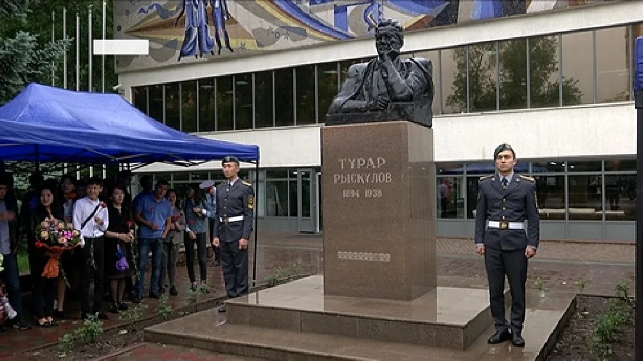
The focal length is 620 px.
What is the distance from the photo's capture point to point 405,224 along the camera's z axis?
6750 millimetres

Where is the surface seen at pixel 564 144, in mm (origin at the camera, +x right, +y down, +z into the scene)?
(7320, -1073, 18781)

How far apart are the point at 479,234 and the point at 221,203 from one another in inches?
128

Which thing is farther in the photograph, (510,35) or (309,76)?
(309,76)

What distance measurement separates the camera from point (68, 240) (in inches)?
289

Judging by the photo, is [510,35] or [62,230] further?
[510,35]

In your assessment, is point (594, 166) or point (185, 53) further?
point (185, 53)

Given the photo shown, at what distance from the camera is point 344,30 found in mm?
22094

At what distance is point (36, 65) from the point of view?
1212 cm

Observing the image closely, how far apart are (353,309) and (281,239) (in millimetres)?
14839

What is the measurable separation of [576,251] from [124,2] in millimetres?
21629

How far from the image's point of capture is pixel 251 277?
11859 mm

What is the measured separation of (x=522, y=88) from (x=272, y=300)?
14963 mm

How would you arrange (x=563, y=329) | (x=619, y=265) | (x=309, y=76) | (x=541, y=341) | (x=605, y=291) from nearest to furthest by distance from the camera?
(x=541, y=341) < (x=563, y=329) < (x=605, y=291) < (x=619, y=265) < (x=309, y=76)

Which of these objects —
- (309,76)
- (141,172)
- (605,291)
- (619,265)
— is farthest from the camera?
(141,172)

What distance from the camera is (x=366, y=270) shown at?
6.96 m

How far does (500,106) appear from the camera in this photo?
1994cm

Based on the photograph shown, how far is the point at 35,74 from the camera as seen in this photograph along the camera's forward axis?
1196cm

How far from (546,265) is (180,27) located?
18.8m

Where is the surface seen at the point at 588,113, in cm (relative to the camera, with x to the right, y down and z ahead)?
(791, -199, 1847)

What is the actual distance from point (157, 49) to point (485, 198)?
23588 millimetres

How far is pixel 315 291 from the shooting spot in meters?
7.52

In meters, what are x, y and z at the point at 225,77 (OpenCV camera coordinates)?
(-3.92, -4.23, 25.56)
